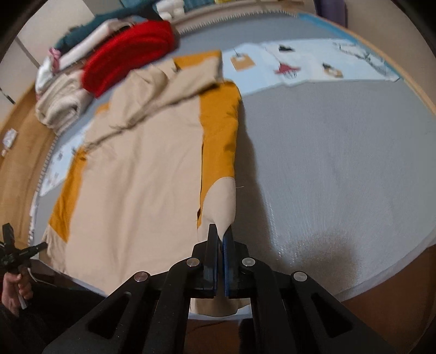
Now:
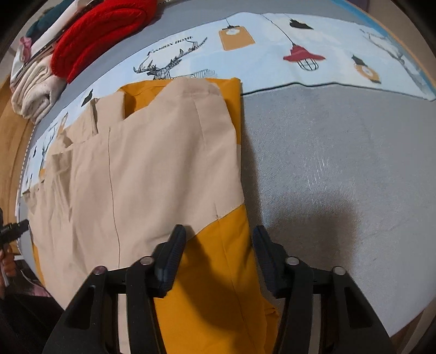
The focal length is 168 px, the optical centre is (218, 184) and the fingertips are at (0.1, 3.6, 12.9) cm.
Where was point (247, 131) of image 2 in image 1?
[248, 122]
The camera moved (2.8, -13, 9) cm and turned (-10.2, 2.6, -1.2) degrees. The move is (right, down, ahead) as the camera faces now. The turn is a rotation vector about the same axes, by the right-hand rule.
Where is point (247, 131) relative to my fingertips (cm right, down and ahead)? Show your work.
Same point in image 1: (248, 122)
Lens distortion: too large to triangulate
Estimated depth ≈ 17.7 cm
Right of the camera ≈ 3.2 cm
Down from the camera ≈ -5.8 cm
Offset = (right, down, depth) − fingertips = (3.2, -5.8, 17.7) − (0.1, 3.6, 12.9) = (3.1, -9.4, 4.8) cm
Between the fingers? no
